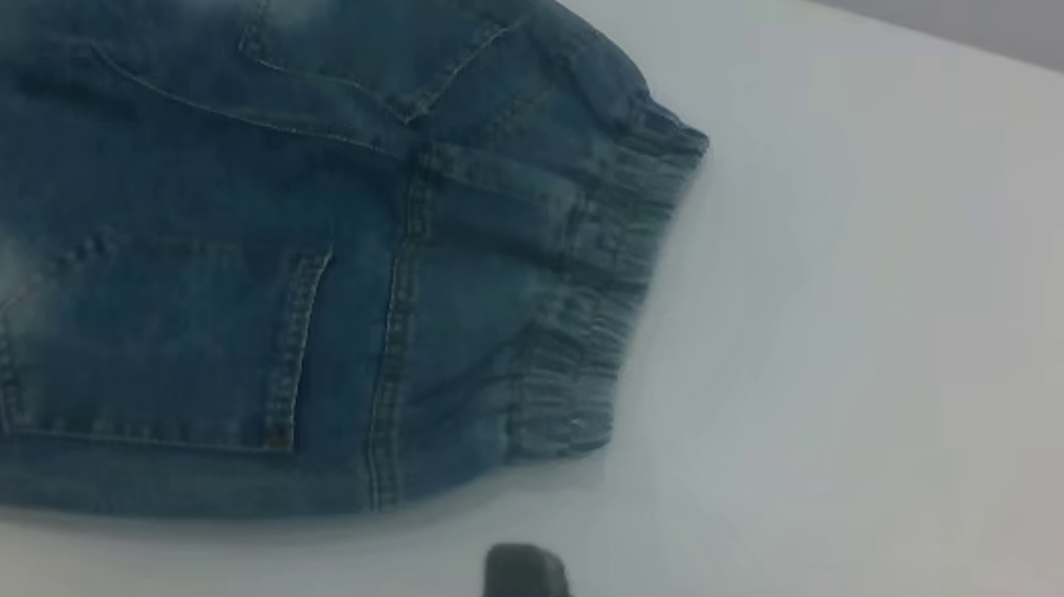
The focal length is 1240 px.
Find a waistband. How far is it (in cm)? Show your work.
Location: (602, 286)
Edges: (561, 272), (642, 299)
Apparent size = √((642 - 561)² + (299 - 272)²) = 85 px
Actual size ≈ 4.0 cm
Distance from the camera = focal length × actual size / apparent size = 1240 × 4.0 / 85 = 58.4 cm
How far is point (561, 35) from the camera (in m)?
0.672
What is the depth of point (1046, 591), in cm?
51.4
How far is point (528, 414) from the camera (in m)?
0.533
